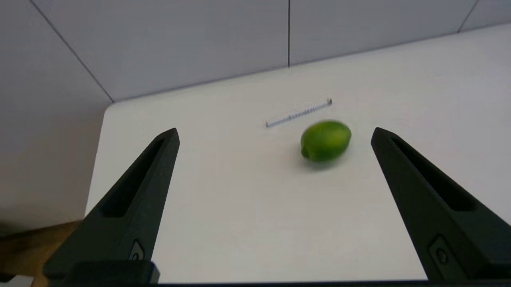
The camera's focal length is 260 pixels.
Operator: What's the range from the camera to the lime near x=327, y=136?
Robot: 398 mm
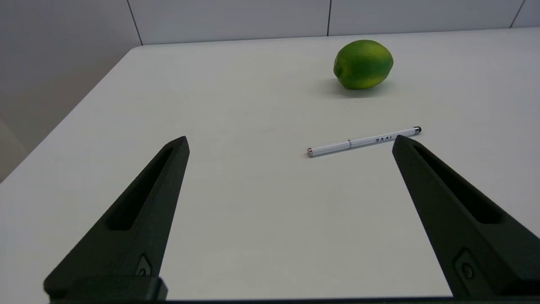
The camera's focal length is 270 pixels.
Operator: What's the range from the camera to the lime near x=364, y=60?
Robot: 359 mm
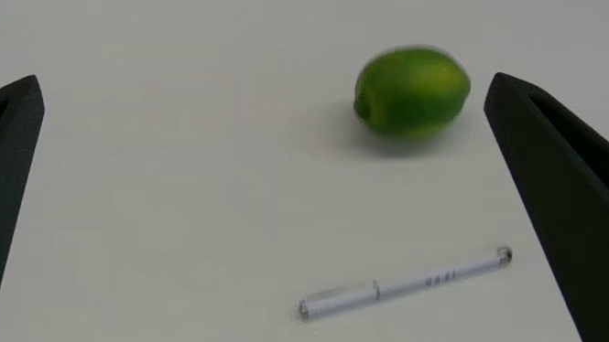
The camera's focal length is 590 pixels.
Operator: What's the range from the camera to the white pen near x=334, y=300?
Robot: 352 mm
